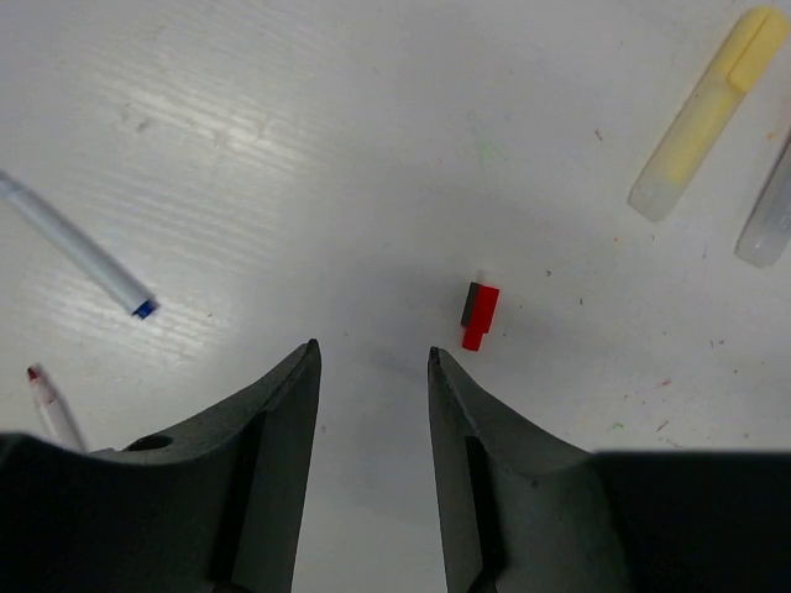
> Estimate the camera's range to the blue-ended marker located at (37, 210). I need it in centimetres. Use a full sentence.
The depth of the blue-ended marker located at (37, 210) is 20.6 cm.
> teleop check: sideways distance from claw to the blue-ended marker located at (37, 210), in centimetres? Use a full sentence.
The left/right displacement of the blue-ended marker located at (37, 210) relative to the tool tip is 14.9 cm to the left.
